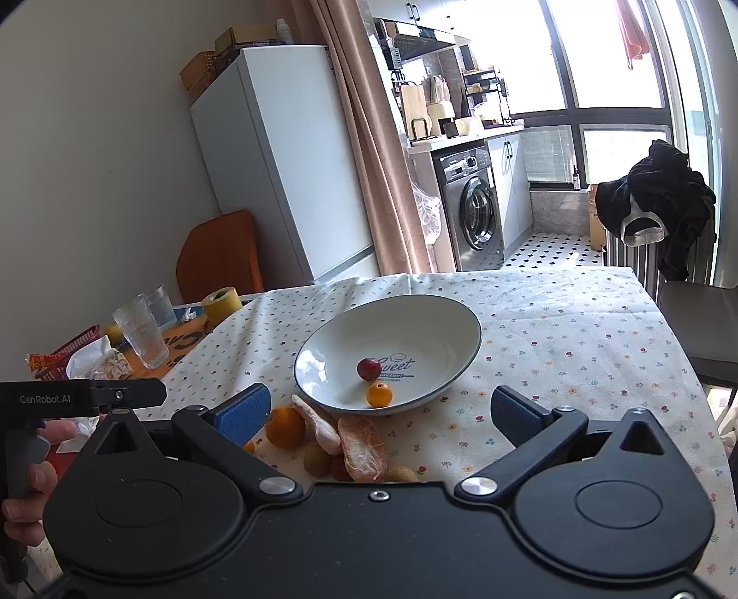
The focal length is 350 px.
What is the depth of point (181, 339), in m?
0.638
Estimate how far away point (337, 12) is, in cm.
101.5
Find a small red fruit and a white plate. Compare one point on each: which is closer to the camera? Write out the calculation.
Small red fruit: pixel (370, 369), depth: about 36.2 cm
White plate: pixel (424, 340), depth: about 41.1 cm
Comparison: 36.2 < 41.1
Answer: small red fruit
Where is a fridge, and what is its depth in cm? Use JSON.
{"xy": [270, 121], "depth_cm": 97.1}
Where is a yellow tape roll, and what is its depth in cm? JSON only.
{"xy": [224, 302], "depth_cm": 64.2}
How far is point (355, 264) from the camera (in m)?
1.328
